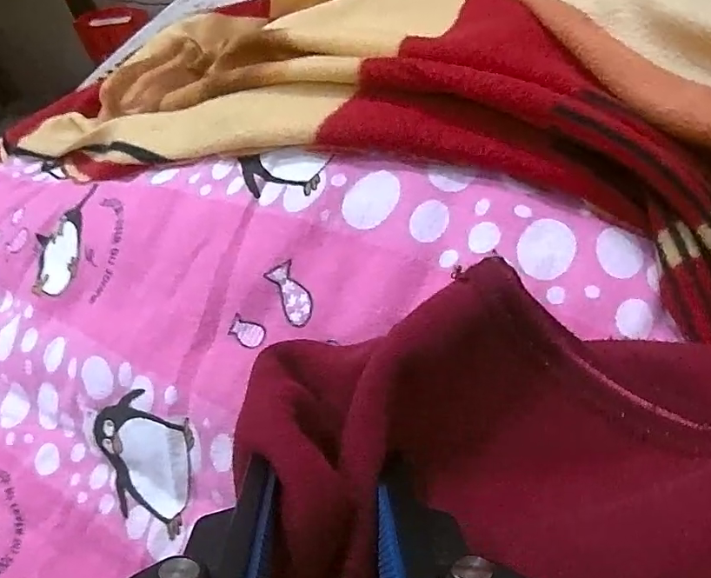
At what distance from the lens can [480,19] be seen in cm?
20.3

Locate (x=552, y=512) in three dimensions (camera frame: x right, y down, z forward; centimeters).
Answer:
(4.6, 5.0, 11.0)

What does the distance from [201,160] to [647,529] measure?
20.6cm

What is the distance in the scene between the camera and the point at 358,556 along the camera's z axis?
10.0cm

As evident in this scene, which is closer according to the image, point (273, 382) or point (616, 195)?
point (273, 382)

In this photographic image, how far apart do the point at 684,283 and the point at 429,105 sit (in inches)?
4.13

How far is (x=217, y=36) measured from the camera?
1.110 feet

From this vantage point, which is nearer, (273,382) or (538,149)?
(273,382)

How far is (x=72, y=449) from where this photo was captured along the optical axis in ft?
0.627

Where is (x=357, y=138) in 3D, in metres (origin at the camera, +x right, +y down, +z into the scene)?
(0.001, -0.054, 0.188)

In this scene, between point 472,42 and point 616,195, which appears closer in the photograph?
point 616,195

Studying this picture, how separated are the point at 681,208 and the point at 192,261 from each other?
168 mm

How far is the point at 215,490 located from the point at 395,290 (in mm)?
88

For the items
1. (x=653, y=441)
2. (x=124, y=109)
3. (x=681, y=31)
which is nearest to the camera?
(x=653, y=441)

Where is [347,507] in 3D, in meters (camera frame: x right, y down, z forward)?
(-0.001, 0.043, 0.098)

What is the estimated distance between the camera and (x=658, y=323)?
0.146m

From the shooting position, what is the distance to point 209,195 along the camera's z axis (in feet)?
0.669

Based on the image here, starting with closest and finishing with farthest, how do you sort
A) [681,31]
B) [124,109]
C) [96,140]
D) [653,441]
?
[653,441] → [681,31] → [96,140] → [124,109]

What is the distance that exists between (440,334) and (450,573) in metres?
0.056

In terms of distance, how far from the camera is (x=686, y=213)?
14.2 cm

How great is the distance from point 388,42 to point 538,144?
7.5 cm

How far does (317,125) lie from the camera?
0.192m

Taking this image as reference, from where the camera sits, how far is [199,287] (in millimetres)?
186
